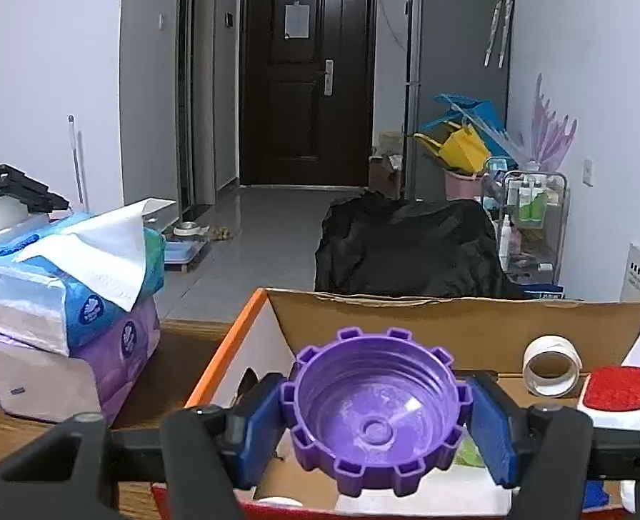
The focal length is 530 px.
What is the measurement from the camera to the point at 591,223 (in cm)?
158.1

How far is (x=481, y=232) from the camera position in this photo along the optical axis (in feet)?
4.666

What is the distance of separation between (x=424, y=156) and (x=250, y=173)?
2.215 m

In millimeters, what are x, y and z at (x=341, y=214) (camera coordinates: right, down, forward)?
(58, -121, 1429)

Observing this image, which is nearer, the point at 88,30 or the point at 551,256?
the point at 551,256

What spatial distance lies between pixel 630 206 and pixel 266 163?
3.647 meters

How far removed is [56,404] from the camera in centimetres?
33.8

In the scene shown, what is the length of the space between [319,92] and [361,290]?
3.346 m

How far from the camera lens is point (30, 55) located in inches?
91.56

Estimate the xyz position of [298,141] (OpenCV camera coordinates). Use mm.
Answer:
(-191, -1017, 4547)

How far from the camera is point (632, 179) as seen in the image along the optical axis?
1290 mm

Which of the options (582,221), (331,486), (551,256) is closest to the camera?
(331,486)

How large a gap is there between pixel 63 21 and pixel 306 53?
2412mm

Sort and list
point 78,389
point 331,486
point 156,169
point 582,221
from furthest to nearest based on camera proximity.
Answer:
point 156,169, point 582,221, point 78,389, point 331,486

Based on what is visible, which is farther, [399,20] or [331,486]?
[399,20]

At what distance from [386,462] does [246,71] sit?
4.610 metres

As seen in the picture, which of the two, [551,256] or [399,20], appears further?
[399,20]

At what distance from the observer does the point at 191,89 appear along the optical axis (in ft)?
11.744

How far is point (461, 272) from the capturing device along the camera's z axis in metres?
1.404

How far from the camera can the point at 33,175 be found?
2.517 meters

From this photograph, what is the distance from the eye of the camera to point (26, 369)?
0.330m

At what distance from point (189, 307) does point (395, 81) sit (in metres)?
2.903

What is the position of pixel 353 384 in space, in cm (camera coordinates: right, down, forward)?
(1.0, 3.7, 15.6)
